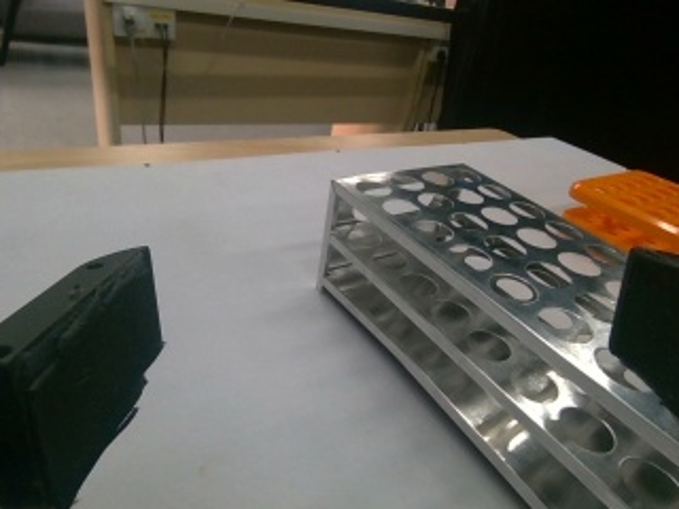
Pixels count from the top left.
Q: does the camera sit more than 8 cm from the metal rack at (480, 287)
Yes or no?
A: yes
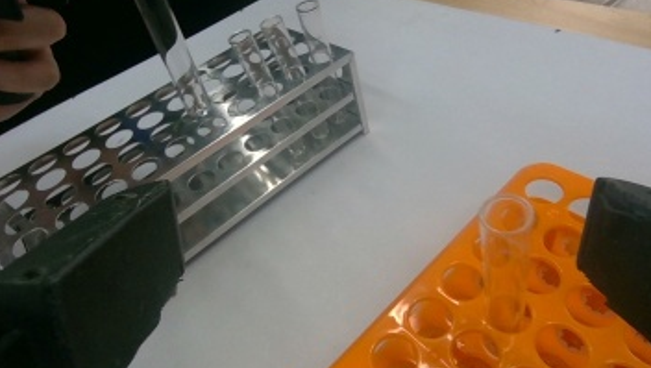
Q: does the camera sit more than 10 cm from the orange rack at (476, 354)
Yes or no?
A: yes
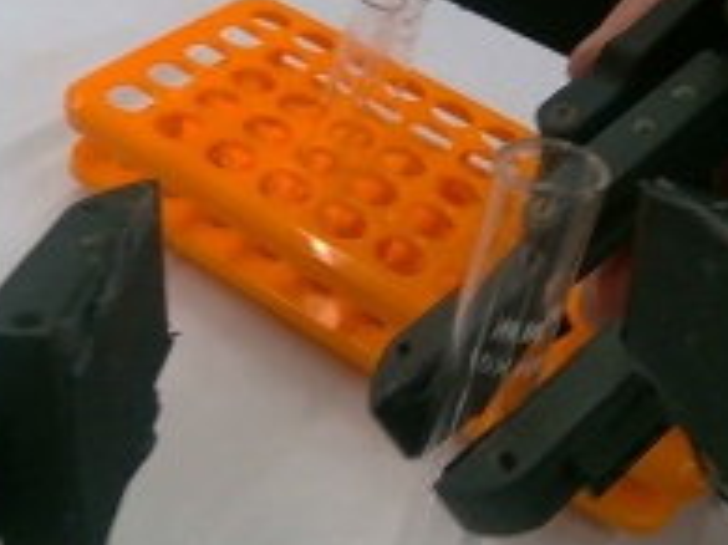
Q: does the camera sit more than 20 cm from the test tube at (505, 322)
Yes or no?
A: no
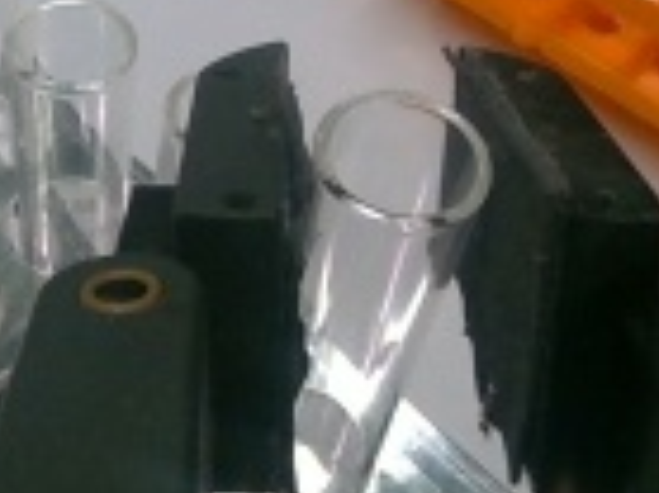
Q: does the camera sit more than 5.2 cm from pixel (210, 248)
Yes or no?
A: yes
